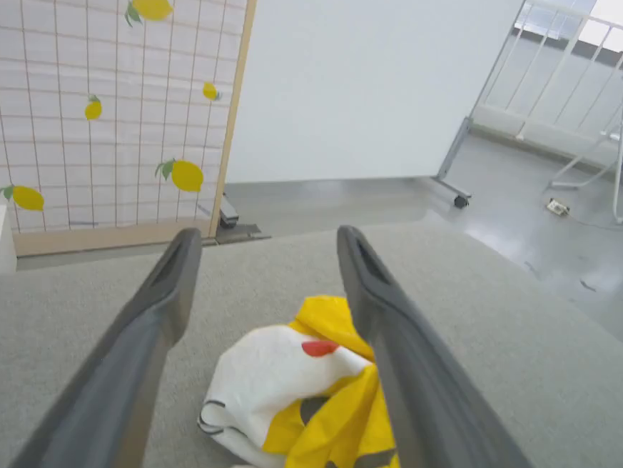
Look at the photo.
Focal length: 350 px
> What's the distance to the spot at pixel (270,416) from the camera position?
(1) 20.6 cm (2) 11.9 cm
1
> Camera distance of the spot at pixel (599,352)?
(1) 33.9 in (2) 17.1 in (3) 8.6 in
2
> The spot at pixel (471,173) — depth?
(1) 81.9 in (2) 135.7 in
1
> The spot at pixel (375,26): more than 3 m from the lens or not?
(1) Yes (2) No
2
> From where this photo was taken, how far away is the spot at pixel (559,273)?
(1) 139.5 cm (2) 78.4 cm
1
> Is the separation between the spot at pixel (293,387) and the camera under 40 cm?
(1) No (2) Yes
2
